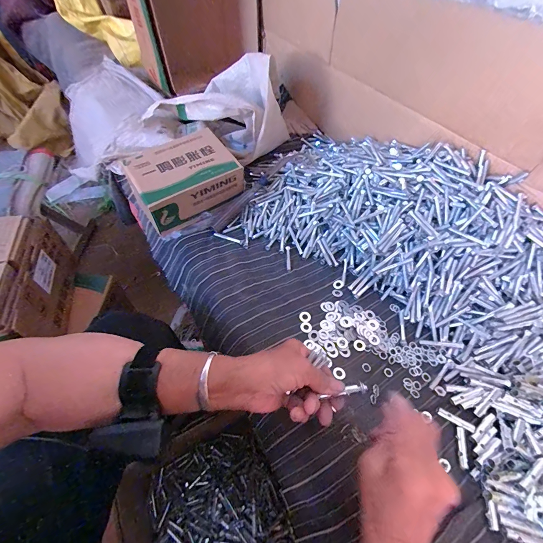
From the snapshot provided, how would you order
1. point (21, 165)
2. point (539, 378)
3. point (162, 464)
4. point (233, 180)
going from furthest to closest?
point (21, 165), point (162, 464), point (233, 180), point (539, 378)

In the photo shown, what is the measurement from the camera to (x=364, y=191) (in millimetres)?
538

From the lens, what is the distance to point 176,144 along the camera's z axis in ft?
1.788

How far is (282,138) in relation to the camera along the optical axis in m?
0.732

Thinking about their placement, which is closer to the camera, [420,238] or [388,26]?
[420,238]

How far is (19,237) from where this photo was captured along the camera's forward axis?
1.979 ft

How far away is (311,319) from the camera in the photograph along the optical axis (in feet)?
1.465

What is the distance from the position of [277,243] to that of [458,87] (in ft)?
1.329

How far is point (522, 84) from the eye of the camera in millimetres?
424

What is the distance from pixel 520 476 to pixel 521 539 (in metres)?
0.058

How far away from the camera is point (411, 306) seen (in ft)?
1.549

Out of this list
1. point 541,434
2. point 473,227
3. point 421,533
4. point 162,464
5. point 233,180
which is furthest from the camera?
point 162,464

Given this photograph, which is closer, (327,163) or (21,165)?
(327,163)

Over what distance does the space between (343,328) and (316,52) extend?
2.285ft

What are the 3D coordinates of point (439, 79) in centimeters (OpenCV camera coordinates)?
(30.0, -34.2, 53.1)

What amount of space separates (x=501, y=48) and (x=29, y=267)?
88.3 cm

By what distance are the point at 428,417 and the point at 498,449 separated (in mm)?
78

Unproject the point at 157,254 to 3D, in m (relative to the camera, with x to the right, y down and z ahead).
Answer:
(-0.216, -0.033, 0.562)

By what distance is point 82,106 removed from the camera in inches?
33.04

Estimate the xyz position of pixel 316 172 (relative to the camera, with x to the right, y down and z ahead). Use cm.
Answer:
(8.7, -19.3, 57.8)

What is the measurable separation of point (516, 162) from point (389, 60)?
324 mm

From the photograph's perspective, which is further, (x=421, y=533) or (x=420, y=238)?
(x=420, y=238)

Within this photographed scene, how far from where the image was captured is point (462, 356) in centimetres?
42.6
